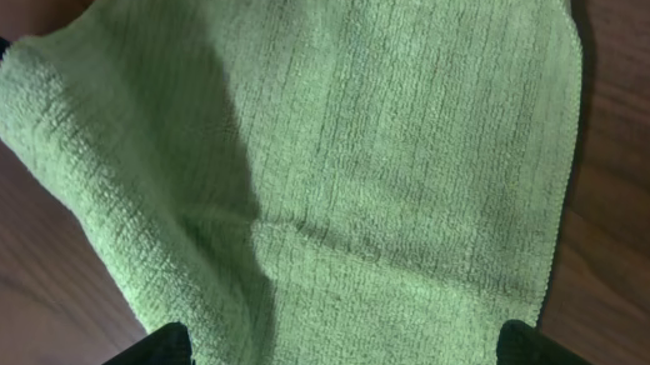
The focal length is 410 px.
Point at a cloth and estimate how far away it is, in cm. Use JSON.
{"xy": [296, 138], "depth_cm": 22.6}
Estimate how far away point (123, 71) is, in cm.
24.9
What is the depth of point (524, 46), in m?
0.199
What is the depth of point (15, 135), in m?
0.192
